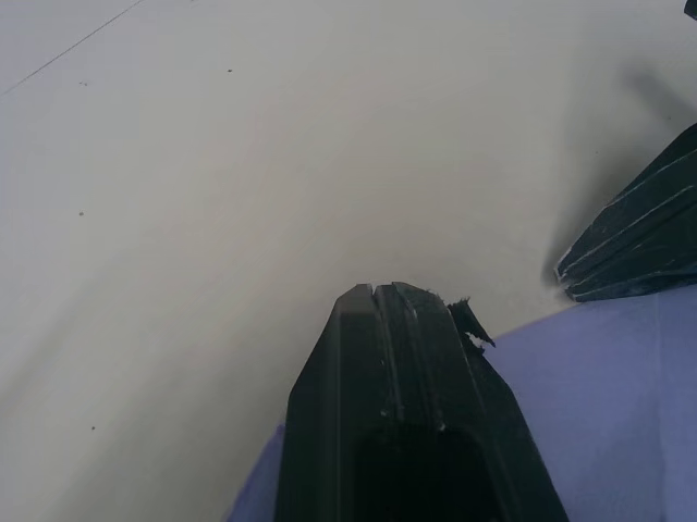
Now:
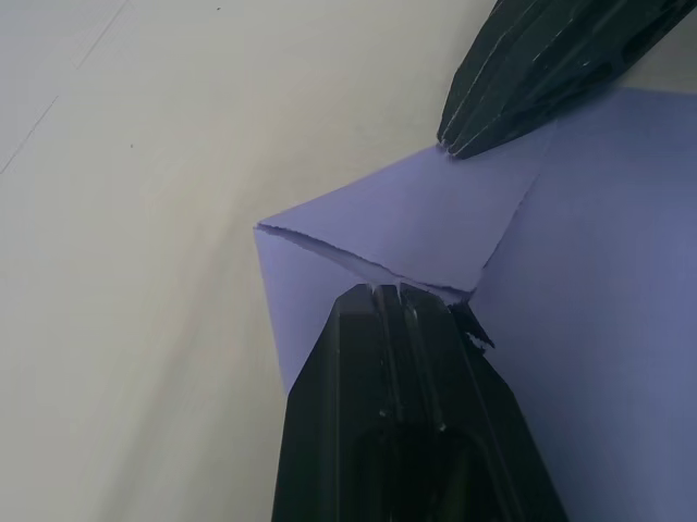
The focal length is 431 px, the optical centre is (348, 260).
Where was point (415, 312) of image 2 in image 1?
on the gripper
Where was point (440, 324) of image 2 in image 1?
on the gripper
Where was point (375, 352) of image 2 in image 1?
on the gripper
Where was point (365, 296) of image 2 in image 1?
on the gripper
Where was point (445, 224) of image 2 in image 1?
hidden
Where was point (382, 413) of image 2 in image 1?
on the gripper
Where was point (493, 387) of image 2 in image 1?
on the gripper
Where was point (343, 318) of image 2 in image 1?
on the gripper
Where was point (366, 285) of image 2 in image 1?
on the gripper
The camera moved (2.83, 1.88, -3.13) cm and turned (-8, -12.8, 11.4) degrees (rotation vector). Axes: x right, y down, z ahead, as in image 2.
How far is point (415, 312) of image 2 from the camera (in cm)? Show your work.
Same point in image 1: it moves with the camera, so can't triangulate
Depth by eye ≈ 7.1 cm
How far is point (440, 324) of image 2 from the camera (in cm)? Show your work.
Same point in image 1: it moves with the camera, so can't triangulate
Depth by eye ≈ 6.9 cm
